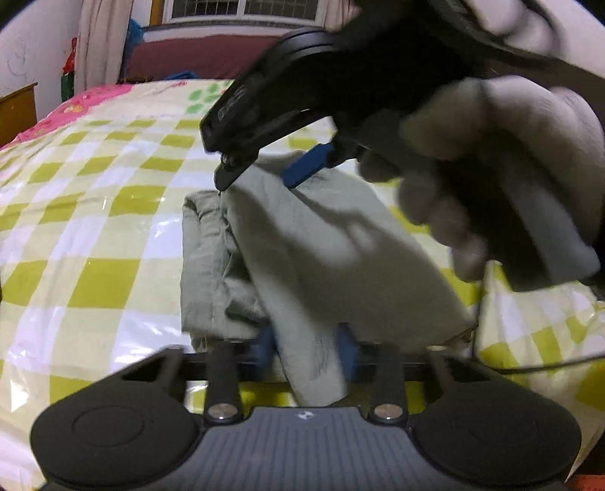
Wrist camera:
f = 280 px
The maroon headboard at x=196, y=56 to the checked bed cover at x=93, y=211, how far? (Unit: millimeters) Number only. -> 2041
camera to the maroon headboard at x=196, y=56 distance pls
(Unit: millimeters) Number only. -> 1557
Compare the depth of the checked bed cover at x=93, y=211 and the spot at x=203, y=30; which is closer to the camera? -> checked bed cover at x=93, y=211
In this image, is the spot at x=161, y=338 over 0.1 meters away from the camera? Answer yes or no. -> yes
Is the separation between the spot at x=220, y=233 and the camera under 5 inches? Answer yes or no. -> no
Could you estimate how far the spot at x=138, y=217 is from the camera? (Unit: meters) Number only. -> 0.244
